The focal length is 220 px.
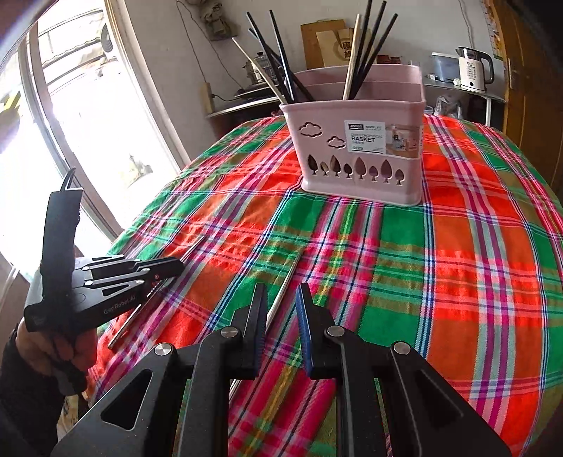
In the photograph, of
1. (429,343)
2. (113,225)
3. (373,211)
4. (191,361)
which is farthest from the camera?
(113,225)

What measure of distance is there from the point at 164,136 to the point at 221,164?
42.68 inches

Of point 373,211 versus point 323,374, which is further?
point 373,211

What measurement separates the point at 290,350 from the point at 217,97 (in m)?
1.645

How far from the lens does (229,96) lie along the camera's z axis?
138.2 centimetres

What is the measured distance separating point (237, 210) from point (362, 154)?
0.162m

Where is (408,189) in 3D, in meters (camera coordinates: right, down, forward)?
(0.132, -0.048, 0.190)

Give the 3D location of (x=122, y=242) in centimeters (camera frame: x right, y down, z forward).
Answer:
(-27.8, 1.2, 30.8)

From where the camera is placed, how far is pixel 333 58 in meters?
0.895

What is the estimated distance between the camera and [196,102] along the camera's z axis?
1.167 meters

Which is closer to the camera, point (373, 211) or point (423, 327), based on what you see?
point (423, 327)

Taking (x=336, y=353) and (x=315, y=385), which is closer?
(x=336, y=353)

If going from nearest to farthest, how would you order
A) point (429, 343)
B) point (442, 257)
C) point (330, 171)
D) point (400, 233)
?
point (429, 343)
point (442, 257)
point (400, 233)
point (330, 171)

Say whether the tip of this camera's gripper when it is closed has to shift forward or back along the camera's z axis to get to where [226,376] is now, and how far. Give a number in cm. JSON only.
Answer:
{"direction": "back", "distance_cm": 7.2}

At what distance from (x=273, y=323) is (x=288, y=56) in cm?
170.9

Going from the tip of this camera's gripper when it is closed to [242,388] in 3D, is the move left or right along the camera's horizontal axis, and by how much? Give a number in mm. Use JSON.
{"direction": "left", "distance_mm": 27}

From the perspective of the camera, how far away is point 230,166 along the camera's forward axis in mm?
377

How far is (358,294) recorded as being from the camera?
15.1cm

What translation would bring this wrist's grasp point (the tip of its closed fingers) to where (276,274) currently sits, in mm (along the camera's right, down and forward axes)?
(-4, -3, 57)

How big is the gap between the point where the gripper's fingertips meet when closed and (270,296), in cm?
4.6

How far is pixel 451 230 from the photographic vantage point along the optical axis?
0.157 metres

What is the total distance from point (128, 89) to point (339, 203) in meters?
1.555

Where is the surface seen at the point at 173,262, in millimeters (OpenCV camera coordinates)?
(-114, 28, 211)

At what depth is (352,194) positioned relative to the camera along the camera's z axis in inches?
9.07

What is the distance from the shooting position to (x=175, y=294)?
19.9cm

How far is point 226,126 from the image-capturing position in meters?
1.433

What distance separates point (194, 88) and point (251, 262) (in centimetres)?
145.4
